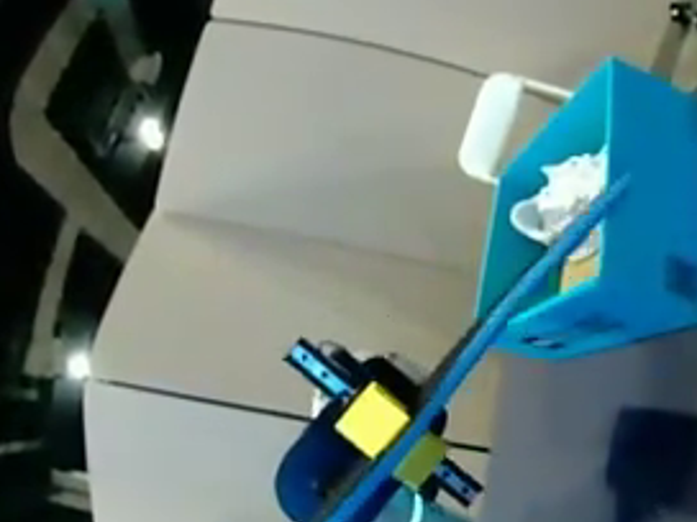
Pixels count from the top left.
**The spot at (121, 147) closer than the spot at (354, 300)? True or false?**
false

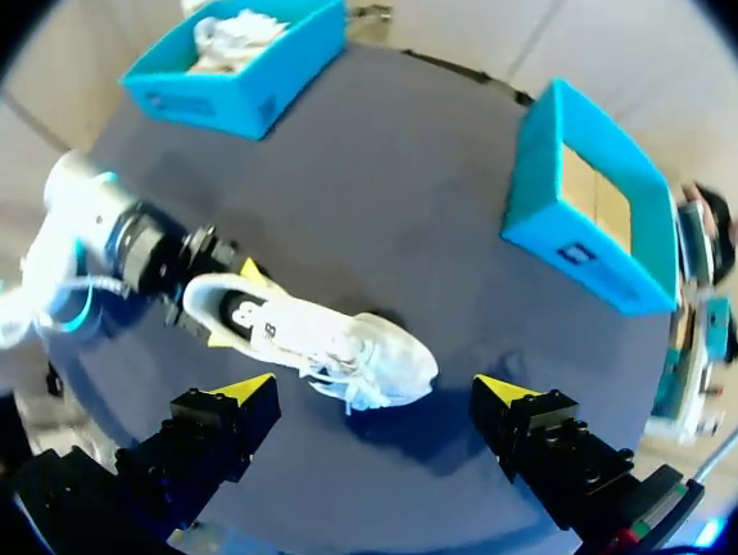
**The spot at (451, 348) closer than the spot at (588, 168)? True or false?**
true

